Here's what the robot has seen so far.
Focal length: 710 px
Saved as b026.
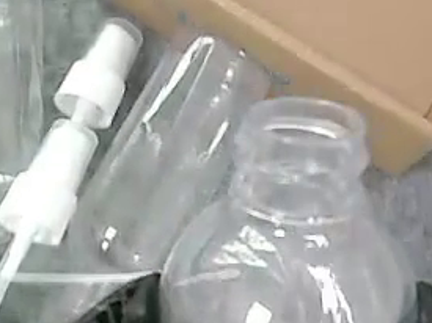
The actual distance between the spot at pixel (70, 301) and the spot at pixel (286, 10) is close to 15.9cm.
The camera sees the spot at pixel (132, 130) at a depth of 29.9cm.
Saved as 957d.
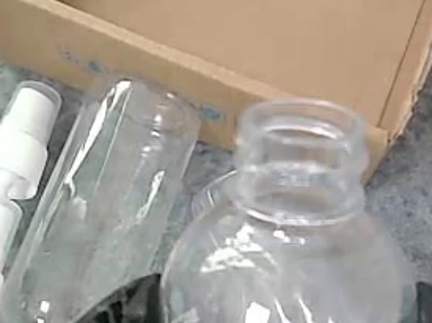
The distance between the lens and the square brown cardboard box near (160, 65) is 25.5cm.
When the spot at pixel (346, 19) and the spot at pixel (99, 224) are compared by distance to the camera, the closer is the spot at pixel (99, 224).
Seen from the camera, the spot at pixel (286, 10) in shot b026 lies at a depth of 32.5cm.
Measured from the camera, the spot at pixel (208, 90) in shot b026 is 30.7cm away.
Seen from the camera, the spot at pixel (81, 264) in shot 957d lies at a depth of 26.7cm.
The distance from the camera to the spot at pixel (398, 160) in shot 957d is 28.7cm.
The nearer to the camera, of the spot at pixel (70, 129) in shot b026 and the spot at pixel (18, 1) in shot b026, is the spot at pixel (70, 129) in shot b026.
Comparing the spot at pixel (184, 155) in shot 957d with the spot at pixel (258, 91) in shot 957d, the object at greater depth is the spot at pixel (184, 155) in shot 957d.
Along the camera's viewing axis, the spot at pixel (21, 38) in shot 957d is 28.5cm out.
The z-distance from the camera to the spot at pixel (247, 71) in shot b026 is 29.3cm.
